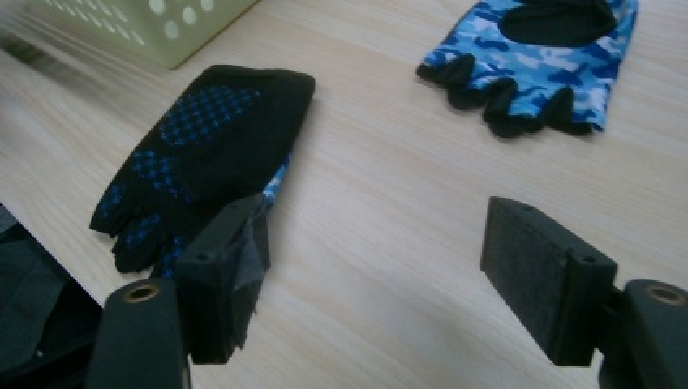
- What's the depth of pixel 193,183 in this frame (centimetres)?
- 15.2cm, roughly.
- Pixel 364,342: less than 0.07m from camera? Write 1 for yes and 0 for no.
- 0
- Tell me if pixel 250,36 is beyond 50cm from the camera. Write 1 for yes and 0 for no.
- 0
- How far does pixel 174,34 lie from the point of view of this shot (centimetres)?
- That's 20.7cm.
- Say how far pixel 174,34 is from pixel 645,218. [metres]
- About 0.251m.
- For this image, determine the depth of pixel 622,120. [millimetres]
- Pixel 622,120 sits about 163mm away.
